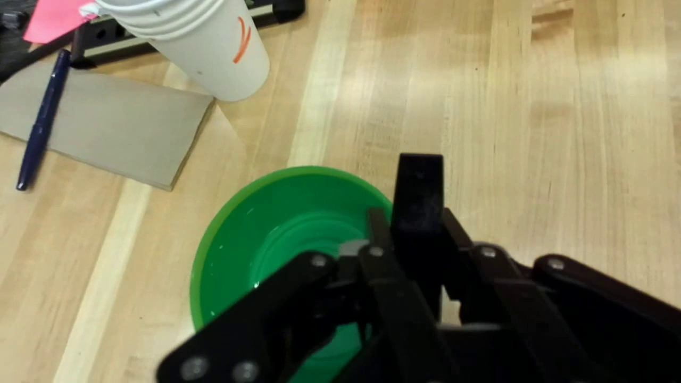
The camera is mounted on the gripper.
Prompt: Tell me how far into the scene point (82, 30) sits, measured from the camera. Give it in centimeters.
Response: 36.5

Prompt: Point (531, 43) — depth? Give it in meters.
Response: 0.276

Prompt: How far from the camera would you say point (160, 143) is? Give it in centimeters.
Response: 31.9

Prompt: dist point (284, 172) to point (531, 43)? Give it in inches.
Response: 7.8

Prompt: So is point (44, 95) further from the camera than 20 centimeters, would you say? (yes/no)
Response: Yes.

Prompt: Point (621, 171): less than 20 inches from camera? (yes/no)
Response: Yes.

